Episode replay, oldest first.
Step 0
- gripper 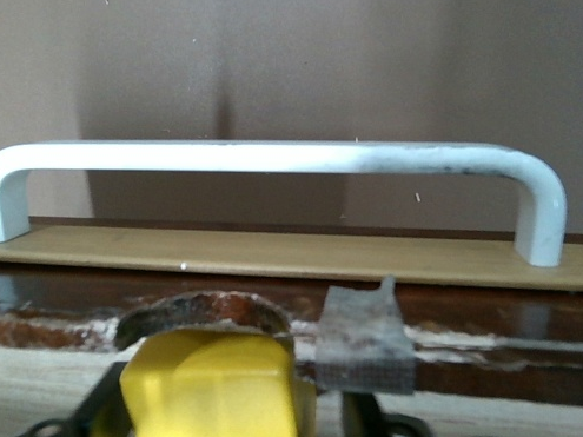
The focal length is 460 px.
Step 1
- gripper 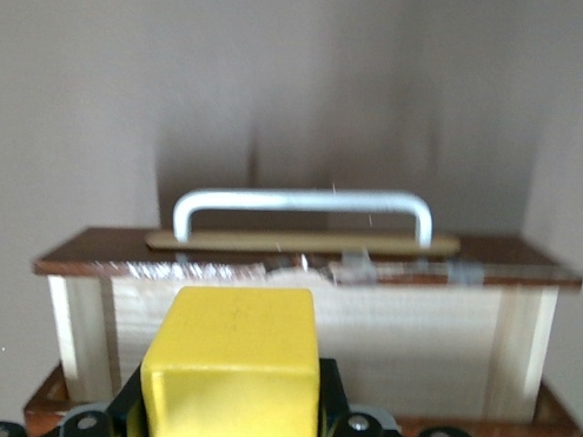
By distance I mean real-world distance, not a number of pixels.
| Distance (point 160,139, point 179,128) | 2.1 cm |
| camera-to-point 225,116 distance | 41.9 cm |
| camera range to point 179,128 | 42.4 cm |
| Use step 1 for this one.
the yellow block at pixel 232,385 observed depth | 12.6 cm |
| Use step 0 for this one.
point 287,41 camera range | 25.1 cm |
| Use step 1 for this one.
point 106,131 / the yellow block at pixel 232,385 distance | 36.3 cm |
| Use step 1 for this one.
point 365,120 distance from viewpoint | 42.0 cm |
